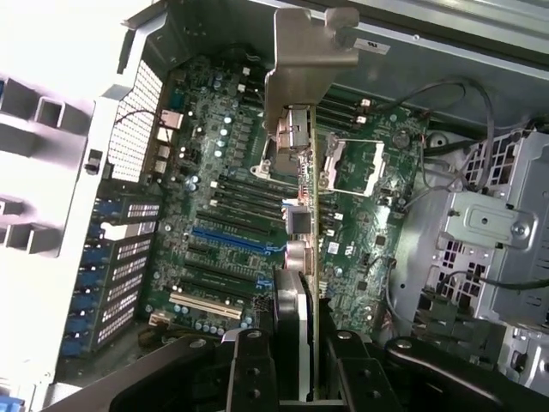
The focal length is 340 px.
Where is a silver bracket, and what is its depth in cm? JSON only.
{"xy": [481, 221], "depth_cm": 32.8}
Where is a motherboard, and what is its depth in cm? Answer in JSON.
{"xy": [226, 182], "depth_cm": 40.1}
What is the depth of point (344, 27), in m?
0.101
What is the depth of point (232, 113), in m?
0.403
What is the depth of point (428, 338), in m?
0.339
